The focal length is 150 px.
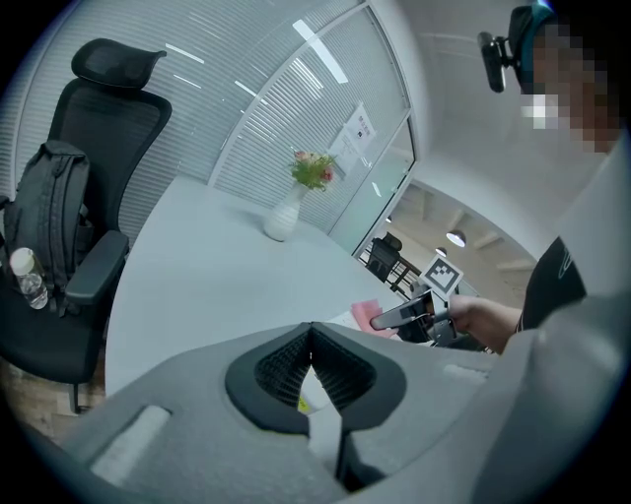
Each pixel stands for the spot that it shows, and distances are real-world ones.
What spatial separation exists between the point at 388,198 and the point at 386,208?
156mm

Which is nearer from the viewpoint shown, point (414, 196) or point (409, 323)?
point (409, 323)

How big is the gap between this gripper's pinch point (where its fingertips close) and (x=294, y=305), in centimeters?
17.7

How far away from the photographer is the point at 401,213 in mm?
4266

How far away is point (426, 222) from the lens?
3894 millimetres

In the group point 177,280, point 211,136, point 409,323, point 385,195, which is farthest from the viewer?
point 385,195

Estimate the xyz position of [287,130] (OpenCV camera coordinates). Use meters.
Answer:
(-0.150, -0.654, 0.677)

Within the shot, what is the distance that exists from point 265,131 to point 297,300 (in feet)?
2.643

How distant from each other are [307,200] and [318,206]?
0.146 meters

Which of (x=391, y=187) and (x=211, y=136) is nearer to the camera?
(x=211, y=136)

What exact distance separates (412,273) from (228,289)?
243.8 cm

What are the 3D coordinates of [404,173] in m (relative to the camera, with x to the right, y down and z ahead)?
(1.412, -1.201, 1.985)

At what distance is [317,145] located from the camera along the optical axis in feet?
2.758

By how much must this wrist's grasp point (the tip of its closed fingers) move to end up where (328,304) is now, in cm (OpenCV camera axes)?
(2.5, 7.7, 22.9)

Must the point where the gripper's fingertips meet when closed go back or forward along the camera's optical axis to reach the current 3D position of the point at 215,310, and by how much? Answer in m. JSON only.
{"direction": "forward", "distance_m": 0.058}

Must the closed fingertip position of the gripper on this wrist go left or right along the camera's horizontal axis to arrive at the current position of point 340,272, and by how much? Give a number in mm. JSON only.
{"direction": "right", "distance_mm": 96}

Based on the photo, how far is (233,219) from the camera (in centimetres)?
45.1

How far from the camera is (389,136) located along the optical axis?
1189mm

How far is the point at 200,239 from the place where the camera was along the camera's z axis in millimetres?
266

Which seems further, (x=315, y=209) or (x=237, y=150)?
(x=315, y=209)

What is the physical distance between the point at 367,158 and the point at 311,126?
2.229ft

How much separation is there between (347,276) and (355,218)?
1.226m

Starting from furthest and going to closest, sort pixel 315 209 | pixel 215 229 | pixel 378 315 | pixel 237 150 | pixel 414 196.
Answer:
pixel 414 196 > pixel 315 209 > pixel 237 150 > pixel 215 229 > pixel 378 315

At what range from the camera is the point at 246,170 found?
68.1cm

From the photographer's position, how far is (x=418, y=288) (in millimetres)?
254

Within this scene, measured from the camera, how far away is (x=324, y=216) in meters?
1.286

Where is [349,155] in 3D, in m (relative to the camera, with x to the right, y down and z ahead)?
(0.272, -0.749, 1.040)
